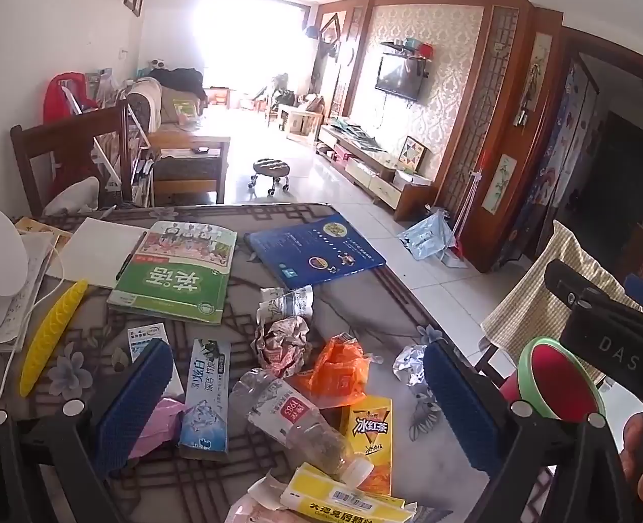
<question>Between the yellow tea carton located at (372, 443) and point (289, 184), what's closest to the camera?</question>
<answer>The yellow tea carton located at (372, 443)</answer>
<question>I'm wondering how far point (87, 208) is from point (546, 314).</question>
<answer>125 cm</answer>
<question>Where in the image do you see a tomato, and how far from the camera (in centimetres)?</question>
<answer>I can't spot any tomato.</answer>
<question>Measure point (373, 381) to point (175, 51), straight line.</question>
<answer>374 cm</answer>
